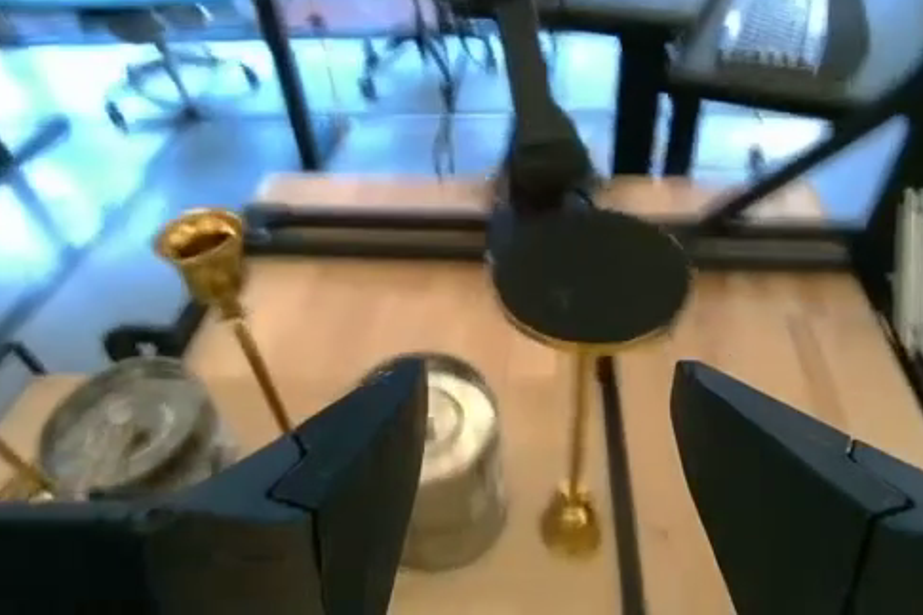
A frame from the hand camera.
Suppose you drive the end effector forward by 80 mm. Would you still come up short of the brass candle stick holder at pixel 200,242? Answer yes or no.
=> Yes
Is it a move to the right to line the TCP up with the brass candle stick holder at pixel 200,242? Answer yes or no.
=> No
